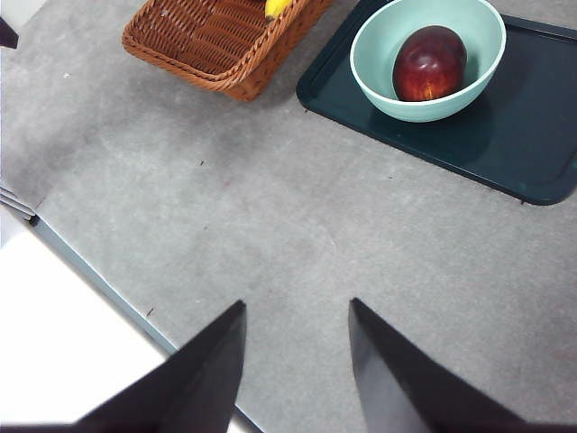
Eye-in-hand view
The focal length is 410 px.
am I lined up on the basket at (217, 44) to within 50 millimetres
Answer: No.
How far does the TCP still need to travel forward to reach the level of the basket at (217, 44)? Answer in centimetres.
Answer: 42.9 centimetres.
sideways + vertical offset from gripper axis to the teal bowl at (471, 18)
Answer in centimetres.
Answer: 14.6 centimetres right, 10.2 centimetres up.
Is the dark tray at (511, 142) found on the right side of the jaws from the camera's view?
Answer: Yes.
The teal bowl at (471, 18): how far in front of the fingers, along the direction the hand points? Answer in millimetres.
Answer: 270 millimetres.
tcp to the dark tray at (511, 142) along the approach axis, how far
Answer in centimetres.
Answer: 22.6 centimetres.
